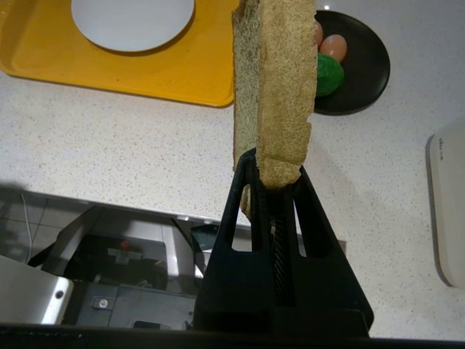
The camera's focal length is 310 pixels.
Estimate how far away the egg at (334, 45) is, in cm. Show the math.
True span ≈ 4.2 cm
Edge pixels: (323, 40), (346, 52)
Span in the image = √((346 − 323)² + (52 − 40)²) = 26 px
Depth = focal length × true span / span in the image = 310 × 4.2 / 26 = 50.1 cm
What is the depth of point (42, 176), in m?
0.450
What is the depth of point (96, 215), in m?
1.054
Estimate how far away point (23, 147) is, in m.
0.461
